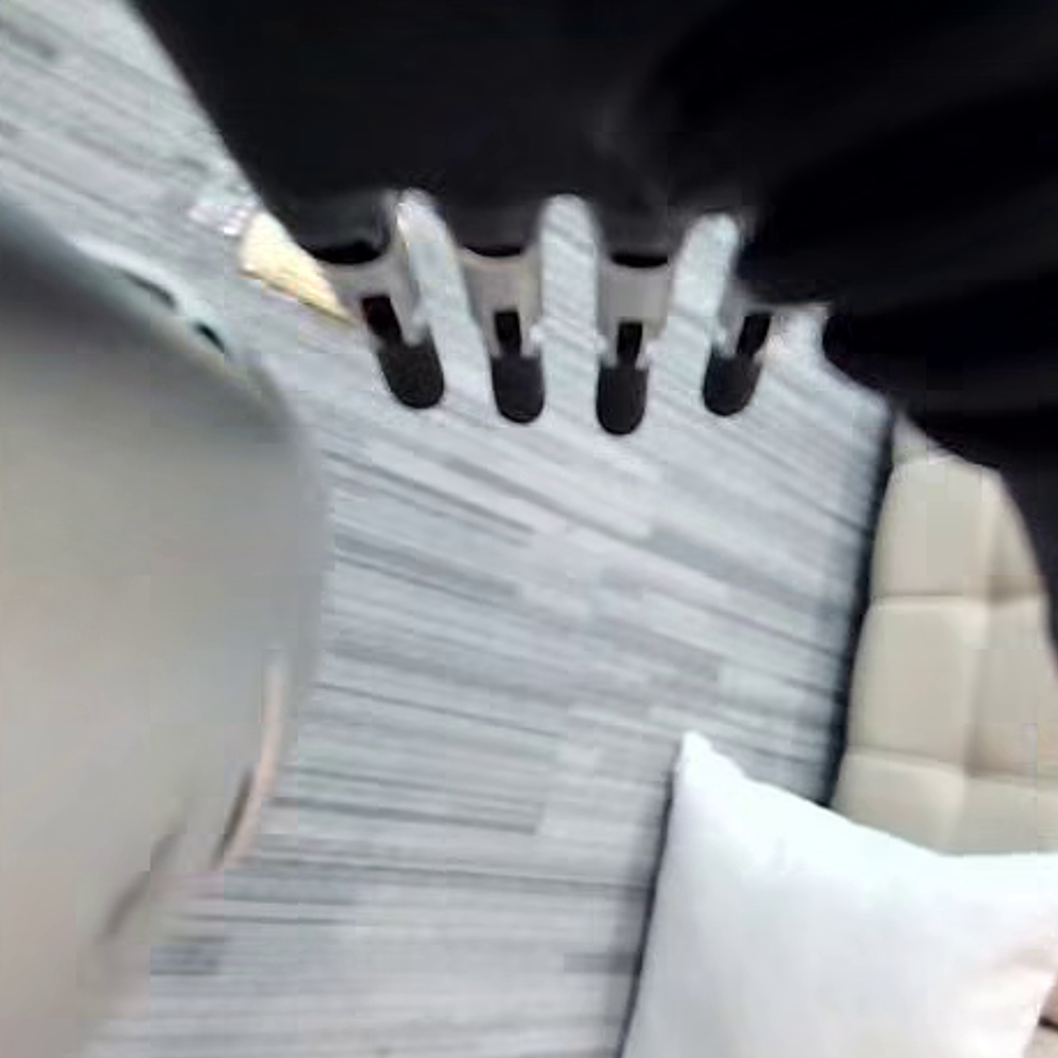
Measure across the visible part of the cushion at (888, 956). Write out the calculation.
Actual span ≈ 33.7 cm
Endpoints: (655, 913), (1050, 987)
Span in the image = √((1050 - 655)² + (987 - 913)²) = 402 px
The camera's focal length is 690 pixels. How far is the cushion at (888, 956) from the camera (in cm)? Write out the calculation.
Distance from the camera = focal length · actual span / span in the image = 690 · 33.7 / 402 = 57.8 cm
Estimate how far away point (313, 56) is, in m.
0.06
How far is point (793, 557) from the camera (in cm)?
83.7
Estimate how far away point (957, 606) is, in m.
0.80
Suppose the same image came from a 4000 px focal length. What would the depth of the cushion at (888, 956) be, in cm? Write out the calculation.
Distance from the camera = focal length · actual span / span in the image = 4000 · 33.7 / 402 = 335.3 cm
